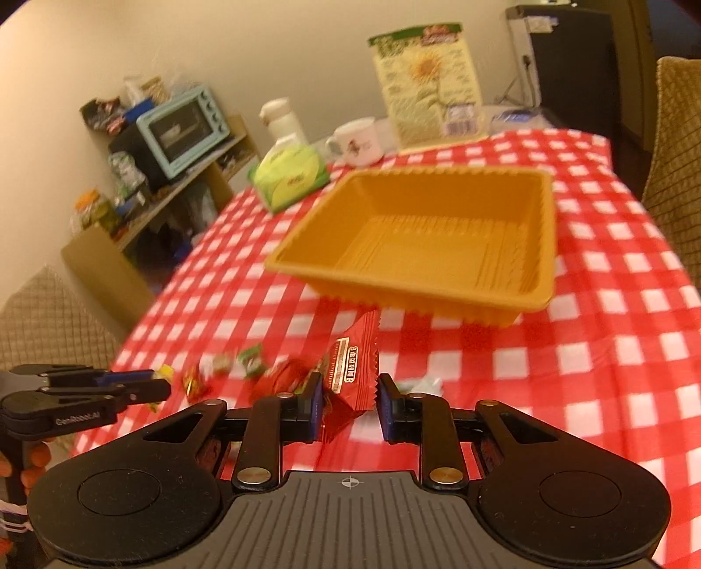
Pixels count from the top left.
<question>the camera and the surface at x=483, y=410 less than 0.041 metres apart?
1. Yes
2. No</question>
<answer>2.</answer>
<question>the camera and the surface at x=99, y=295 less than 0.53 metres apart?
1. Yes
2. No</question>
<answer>2.</answer>
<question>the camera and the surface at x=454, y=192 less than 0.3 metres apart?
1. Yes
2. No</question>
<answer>2.</answer>
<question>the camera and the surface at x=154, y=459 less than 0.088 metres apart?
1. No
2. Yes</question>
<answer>2.</answer>
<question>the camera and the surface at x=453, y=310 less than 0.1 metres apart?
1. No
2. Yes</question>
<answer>1.</answer>
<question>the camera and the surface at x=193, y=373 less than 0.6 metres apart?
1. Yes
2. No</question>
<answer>1.</answer>
